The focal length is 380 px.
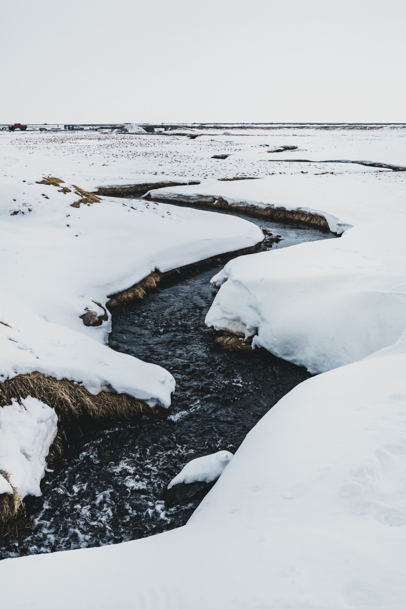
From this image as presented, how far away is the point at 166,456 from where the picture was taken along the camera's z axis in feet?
20.4

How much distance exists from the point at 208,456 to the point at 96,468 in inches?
71.5

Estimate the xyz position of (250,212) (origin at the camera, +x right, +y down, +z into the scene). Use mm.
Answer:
(2808, -5415, 22109)

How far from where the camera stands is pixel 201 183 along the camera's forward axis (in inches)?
1041

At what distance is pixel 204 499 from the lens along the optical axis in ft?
15.7

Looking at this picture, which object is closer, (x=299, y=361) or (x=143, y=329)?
(x=299, y=361)

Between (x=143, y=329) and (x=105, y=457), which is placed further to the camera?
(x=143, y=329)

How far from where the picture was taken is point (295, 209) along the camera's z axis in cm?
2081

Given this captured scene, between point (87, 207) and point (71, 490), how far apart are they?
1349 cm

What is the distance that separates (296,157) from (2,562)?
151 feet

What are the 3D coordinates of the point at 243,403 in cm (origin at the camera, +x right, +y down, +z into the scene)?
(81, 197, 748)

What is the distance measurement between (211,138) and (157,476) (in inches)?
2820

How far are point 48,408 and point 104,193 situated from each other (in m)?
21.5

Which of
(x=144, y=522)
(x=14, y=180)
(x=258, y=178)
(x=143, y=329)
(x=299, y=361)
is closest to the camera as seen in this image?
(x=144, y=522)

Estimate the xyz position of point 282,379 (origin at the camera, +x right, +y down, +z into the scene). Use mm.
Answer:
(1742, 1641, 8180)

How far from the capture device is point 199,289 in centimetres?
1278

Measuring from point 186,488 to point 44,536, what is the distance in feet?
6.27

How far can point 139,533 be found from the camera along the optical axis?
4.91 meters

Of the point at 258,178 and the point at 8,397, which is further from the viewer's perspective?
the point at 258,178

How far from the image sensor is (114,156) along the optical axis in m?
38.8

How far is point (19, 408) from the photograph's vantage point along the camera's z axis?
5945 millimetres

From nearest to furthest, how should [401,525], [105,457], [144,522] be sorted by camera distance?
[401,525] < [144,522] < [105,457]

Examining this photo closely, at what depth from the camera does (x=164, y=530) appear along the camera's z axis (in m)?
4.96
